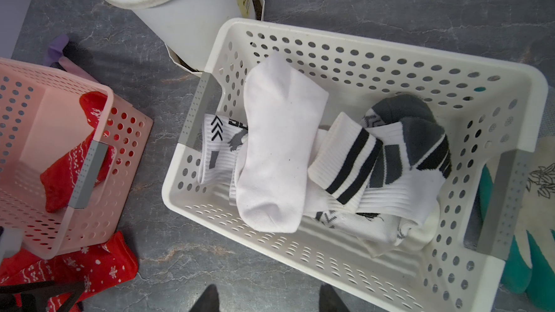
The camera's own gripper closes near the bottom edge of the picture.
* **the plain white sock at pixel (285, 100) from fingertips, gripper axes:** right: 1.7 cm, up: 5.7 cm and forward: 16.8 cm
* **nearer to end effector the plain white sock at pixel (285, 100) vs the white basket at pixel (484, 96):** the plain white sock
